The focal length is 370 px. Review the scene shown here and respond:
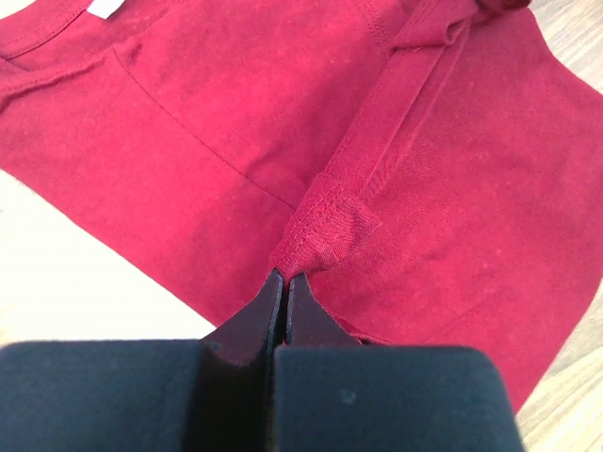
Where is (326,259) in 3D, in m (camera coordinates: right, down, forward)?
(0.009, 0.011, 0.142)

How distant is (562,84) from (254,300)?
25.8cm

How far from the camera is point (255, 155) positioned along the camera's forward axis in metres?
0.23

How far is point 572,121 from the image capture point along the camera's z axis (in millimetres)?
242

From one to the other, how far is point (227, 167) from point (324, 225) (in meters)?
0.11

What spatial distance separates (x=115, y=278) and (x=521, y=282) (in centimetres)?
25.7

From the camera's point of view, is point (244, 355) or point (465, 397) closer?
point (465, 397)

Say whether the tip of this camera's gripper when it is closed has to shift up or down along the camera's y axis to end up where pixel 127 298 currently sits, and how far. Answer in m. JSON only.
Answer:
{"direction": "down", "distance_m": 0.024}

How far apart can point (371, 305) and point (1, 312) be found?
0.23 meters

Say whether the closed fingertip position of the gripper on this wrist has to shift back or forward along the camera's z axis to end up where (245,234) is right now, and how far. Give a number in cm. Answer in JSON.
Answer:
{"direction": "forward", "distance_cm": 7.5}

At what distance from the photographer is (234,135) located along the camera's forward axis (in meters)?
0.23

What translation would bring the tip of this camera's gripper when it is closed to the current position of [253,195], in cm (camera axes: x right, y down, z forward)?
(-2.4, -4.0, 7.8)

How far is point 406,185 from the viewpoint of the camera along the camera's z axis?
221 millimetres

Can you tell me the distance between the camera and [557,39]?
0.26m

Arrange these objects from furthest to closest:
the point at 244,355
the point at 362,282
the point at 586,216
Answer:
the point at 586,216
the point at 362,282
the point at 244,355

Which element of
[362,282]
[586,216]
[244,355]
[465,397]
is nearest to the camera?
[465,397]

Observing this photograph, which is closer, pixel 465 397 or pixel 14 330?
pixel 465 397

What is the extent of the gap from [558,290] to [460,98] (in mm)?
139

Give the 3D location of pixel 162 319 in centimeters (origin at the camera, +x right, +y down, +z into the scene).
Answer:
(-8.9, 5.6, 23.1)

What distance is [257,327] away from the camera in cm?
8.7

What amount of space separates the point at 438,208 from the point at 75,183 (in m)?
0.22

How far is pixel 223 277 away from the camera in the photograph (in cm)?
22.2

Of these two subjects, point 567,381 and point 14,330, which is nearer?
point 14,330

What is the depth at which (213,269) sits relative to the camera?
22.2 cm

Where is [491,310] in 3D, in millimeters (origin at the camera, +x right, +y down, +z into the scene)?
(117, 50, 230)

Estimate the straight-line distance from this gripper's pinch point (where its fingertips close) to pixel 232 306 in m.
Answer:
0.09

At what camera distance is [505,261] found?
9.18 inches
